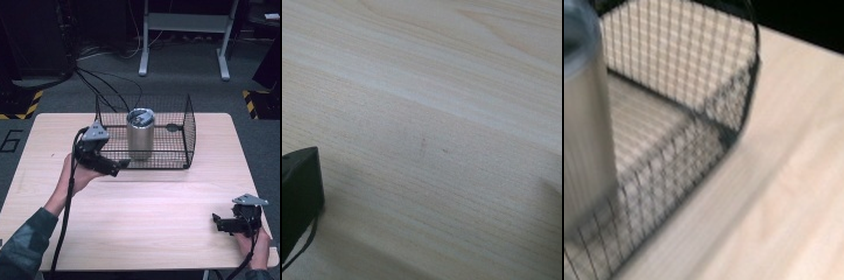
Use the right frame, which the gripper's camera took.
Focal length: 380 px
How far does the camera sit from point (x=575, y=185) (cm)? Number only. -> 25.5
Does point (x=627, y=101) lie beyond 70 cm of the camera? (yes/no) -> no
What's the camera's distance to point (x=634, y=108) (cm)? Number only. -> 43.2
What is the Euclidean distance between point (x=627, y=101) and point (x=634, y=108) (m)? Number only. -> 0.015
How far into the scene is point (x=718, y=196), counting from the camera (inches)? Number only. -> 13.9
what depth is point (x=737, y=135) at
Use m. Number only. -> 0.401
